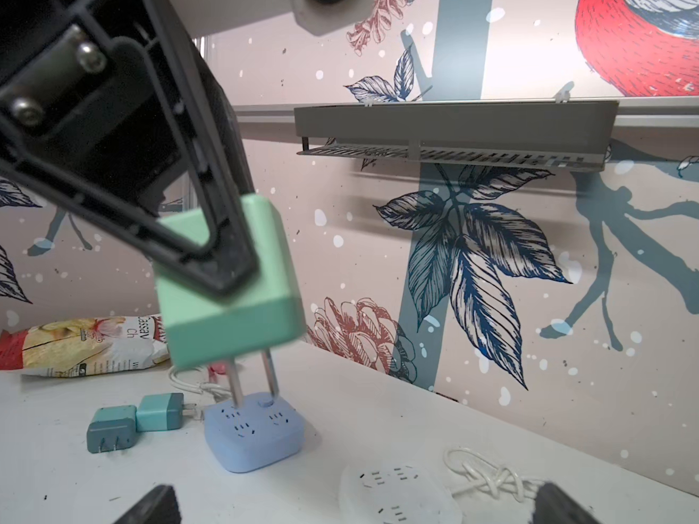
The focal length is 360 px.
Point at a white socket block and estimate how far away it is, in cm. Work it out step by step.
Pixel: (401, 513)
Edges: (345, 522), (460, 510)
Size in the image = √((460 - 345)² + (522 - 510)²) = 116 px
Physical size ≈ 10.4 cm
Distance = focal length × physical size / size in the image = 360 × 10.4 / 116 = 32.3 cm
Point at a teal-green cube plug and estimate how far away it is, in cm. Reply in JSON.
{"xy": [160, 411], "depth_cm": 41.5}
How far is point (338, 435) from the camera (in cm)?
46.0
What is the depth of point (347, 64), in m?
0.654
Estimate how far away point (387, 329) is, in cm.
67.1
